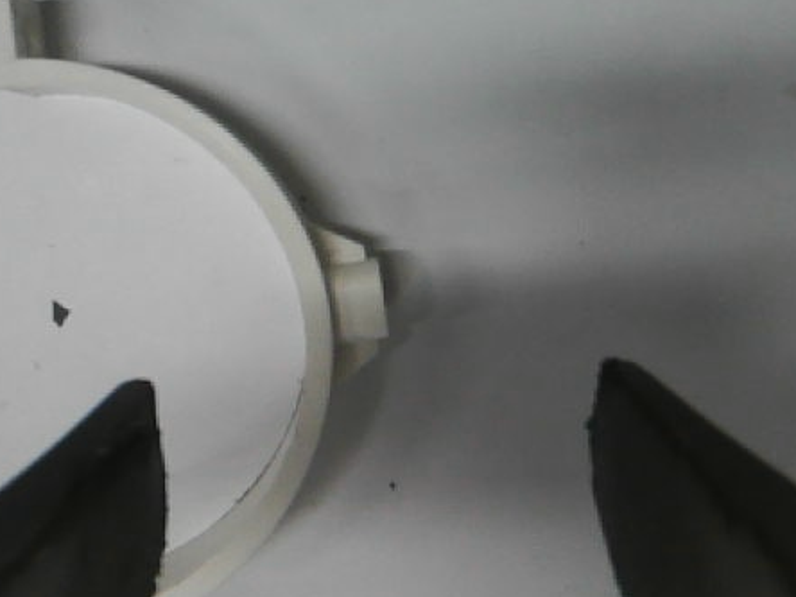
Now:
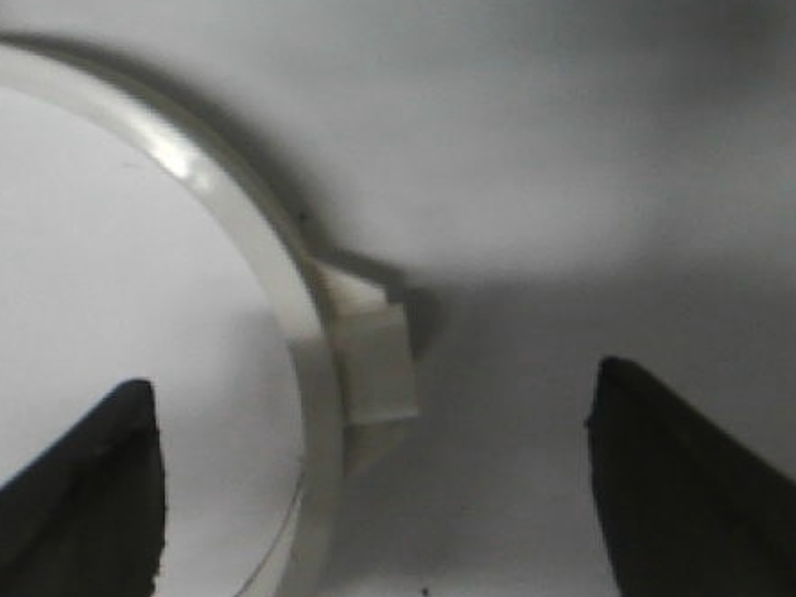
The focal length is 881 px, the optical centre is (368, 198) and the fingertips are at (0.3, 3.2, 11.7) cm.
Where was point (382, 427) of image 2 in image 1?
[362, 345]
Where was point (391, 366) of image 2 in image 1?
[369, 302]
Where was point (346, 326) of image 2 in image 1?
[336, 272]
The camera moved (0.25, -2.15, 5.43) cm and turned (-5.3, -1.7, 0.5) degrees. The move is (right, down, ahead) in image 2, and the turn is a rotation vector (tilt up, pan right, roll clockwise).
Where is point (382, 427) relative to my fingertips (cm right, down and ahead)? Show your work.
In image 1: (362, 345)
Lens distortion: small
Corrected for the turn = (362, 345) rotated by (5.3, 1.7, -0.5) degrees = (389, 262)
Disparity in y = 262 - 427 = -165 px
Pixels from centre = 262 - 198 = 64 px
Depth = (focal length * move down - pixels from centre * move ahead) / disparity = (881 * (-2.15) - 64 * 5.43) / (-165) = (-1894.15 - 347.52) / (-165) = -2241.67 / (-165) = 13.6 cm
Right of the camera = (x - centre x) * depth / focal length = (382 - 368) * 13.6 / 881 = 0.2 cm
Down from the camera = (y - centre y) * depth / focal length = (427 - 198) * 13.6 / 881 = 3.5 cm
Offset = (right, down, depth) - fingertips = (0.2, 3.5, 13.6) - (0.3, 3.2, 11.7) = (-0.1, 0.3, 1.9) cm
Would closing now pinch that exact spot? no
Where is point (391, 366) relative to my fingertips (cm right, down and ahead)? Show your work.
In image 1: (369, 302)
Lens distortion: small
Corrected for the turn = (369, 302) rotated by (5.3, 1.7, -0.5) degrees = (396, 220)
Disparity in y = 220 - 366 = -146 px
Pixels from centre = 220 - 198 = 22 px
Depth = (focal length * move down - pixels from centre * move ahead) / disparity = (881 * (-2.15) - 22 * 5.43) / (-146) = (-1894.15 - 119.46) / (-146) = -2013.61 / (-146) = 13.8 cm
Right of the camera = (x - centre x) * depth / focal length = (391 - 368) * 13.8 / 881 = 0.4 cm
Down from the camera = (y - centre y) * depth / focal length = (366 - 198) * 13.8 / 881 = 2.6 cm
Offset = (right, down, depth) - fingertips = (0.4, 2.6, 13.8) - (0.3, 3.2, 11.7) = (0.1, -0.6, 2.1) cm
Would closing now pinch that exact spot? no
